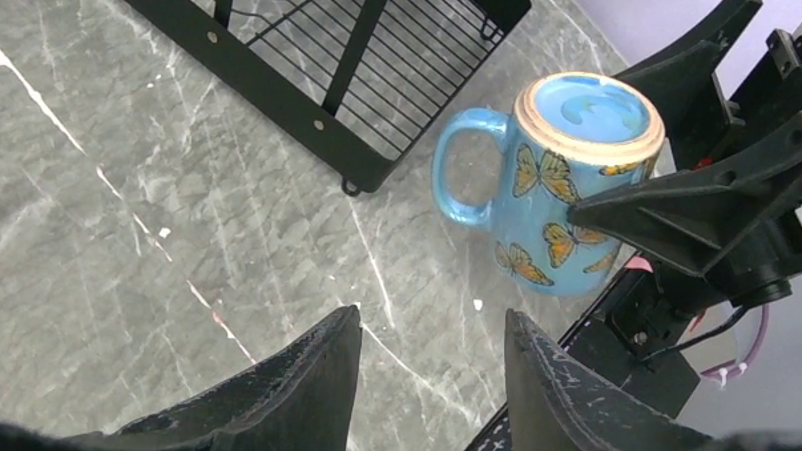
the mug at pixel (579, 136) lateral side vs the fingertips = right
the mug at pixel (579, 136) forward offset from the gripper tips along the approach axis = 156 millimetres
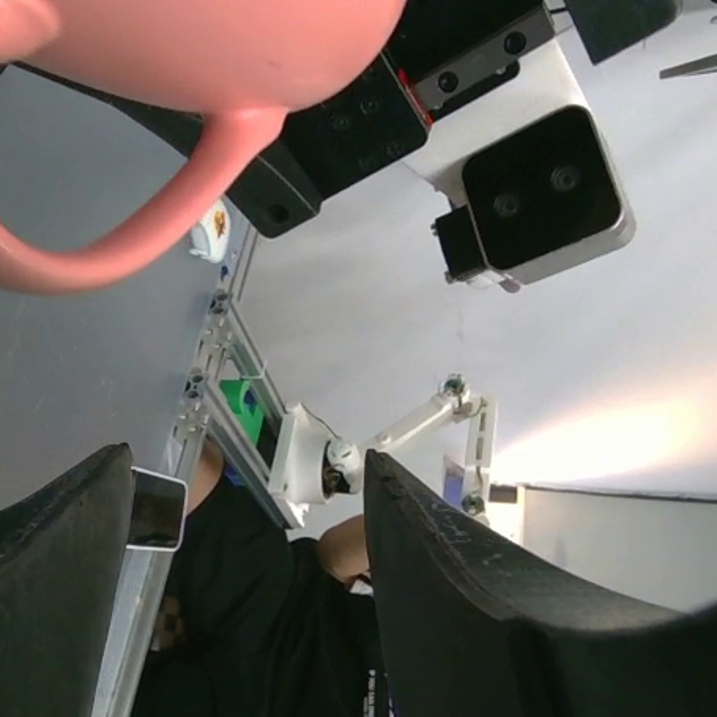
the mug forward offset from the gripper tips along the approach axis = 29 millimetres
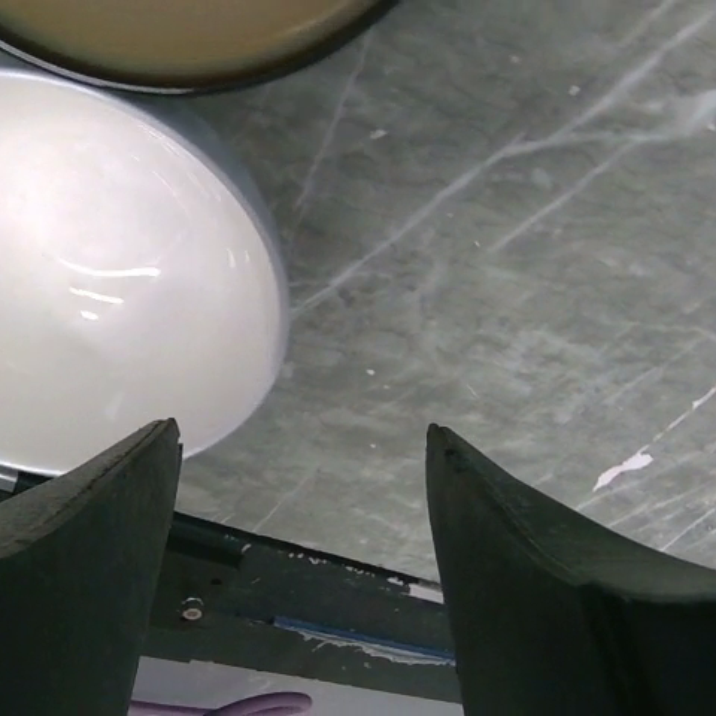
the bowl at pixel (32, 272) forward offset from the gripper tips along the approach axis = 49 millimetres
